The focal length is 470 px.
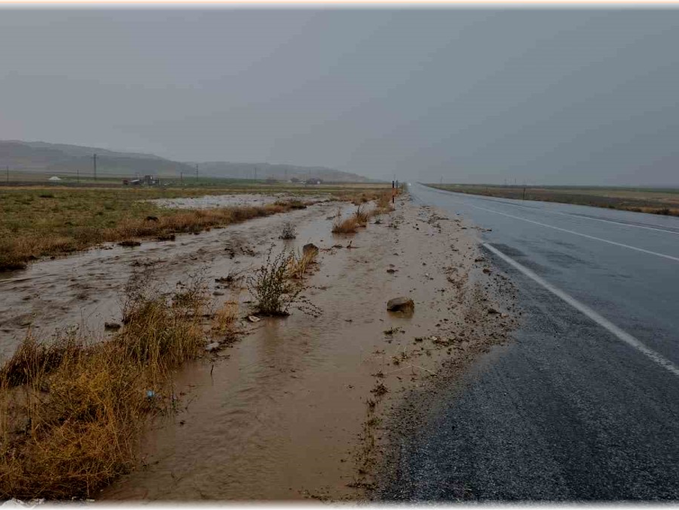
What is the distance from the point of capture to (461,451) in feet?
10.4

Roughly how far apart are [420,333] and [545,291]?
3.19 m

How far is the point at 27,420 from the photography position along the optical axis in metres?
3.69

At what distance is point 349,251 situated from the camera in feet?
45.9

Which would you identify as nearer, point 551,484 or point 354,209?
point 551,484

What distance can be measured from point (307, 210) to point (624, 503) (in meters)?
32.2

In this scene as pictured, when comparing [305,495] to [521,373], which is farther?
[521,373]

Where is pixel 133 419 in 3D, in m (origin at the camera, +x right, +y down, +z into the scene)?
(-1.57, 1.26, 3.57)

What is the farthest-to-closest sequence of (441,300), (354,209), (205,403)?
(354,209) > (441,300) > (205,403)

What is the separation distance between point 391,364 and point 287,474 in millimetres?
2184

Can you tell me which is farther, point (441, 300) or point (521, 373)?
point (441, 300)

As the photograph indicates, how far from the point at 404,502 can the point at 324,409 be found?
1443 mm

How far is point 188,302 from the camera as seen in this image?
745 cm

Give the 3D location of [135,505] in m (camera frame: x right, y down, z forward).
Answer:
(-1.21, 1.48, 2.76)

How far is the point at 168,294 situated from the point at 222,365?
364 cm

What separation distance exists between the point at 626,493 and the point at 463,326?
11.9ft

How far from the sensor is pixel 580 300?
743 centimetres

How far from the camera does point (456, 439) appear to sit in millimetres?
3349

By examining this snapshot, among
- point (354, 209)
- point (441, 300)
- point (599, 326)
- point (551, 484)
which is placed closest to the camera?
point (551, 484)

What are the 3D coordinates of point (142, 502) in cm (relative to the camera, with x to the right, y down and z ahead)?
(-117, 147, 279)

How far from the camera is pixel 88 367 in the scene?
13.3 ft

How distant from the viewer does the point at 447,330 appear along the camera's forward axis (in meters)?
6.20

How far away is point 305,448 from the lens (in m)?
3.38
